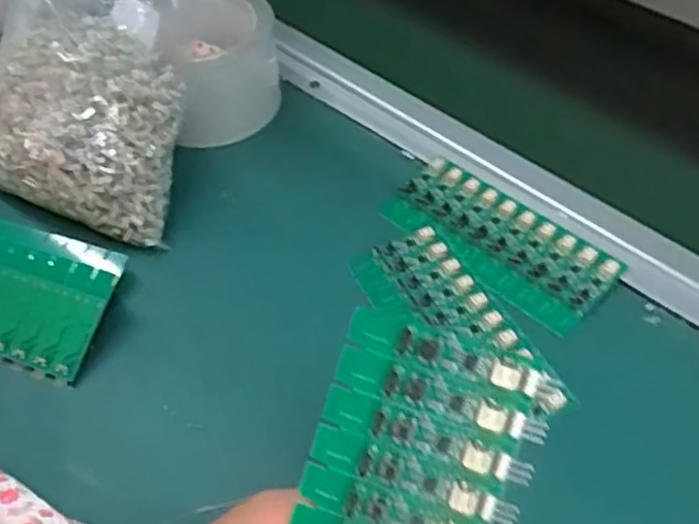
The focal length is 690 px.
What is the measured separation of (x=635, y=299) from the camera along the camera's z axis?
1.281 feet

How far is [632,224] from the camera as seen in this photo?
1.400 feet

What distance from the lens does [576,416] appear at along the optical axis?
36.9cm

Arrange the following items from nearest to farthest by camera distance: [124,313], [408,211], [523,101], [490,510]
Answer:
[490,510] < [124,313] < [408,211] < [523,101]

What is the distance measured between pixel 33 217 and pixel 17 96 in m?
0.08

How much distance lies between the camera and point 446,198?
1.442 feet

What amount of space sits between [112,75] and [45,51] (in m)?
0.05

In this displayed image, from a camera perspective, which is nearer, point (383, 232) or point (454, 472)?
point (454, 472)

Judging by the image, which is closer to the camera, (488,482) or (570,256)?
(488,482)

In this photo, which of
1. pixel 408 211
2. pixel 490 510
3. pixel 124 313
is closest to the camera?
pixel 490 510

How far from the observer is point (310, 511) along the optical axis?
0.743ft

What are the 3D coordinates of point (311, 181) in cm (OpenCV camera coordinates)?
(-2.5, -5.2, 45.4)

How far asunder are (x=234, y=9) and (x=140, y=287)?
0.694 ft

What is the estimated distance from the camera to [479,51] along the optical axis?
26.24 inches

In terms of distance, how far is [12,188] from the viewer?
43.1 centimetres

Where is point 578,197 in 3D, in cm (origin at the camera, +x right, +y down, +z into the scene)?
(14.3, -4.0, 44.4)

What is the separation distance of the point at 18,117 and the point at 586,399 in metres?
0.35

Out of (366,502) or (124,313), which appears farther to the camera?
(124,313)

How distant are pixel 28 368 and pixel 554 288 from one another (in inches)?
11.54

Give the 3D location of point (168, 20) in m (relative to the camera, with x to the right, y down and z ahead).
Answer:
(-0.116, -0.155, 0.454)

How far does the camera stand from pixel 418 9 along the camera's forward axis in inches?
27.24

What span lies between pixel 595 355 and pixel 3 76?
370mm

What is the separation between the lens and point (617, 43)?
59.9 centimetres
